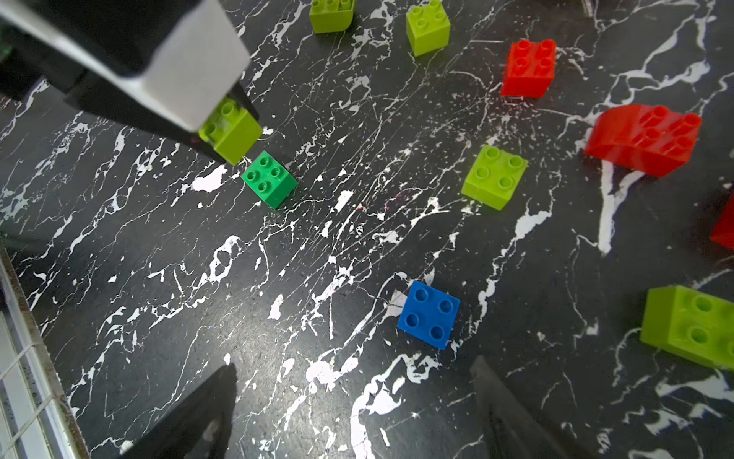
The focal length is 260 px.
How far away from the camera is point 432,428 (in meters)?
0.165

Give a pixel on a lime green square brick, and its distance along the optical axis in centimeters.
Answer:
(494, 175), 18.0 centimeters

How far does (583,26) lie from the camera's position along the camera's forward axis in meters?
0.219

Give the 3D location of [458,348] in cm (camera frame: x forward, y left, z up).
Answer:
(17.4, -6.8, -7.3)

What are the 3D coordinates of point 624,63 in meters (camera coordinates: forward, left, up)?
(0.203, -0.211, 0.125)

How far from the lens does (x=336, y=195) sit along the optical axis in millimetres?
224

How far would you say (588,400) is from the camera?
0.152 m

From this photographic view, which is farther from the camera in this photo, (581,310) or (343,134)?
(343,134)

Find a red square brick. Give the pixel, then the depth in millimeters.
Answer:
[528, 67], 198 millimeters

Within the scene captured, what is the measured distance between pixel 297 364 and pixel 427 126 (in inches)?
8.26

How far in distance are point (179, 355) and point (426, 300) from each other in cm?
20.7

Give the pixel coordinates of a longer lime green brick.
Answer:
[691, 325]

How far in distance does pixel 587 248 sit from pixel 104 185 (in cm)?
45.8

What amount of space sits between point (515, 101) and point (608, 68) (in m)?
0.071

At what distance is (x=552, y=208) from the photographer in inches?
7.27

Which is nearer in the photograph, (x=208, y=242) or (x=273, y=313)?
(x=273, y=313)

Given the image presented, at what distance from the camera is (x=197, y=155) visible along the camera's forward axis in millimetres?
272

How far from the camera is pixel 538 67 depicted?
193 mm

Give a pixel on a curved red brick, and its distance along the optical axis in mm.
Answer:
(643, 139), 165 mm

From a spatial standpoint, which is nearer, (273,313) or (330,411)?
(330,411)

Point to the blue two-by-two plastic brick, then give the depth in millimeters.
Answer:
(429, 314), 166 millimeters

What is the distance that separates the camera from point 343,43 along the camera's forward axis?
0.272 metres
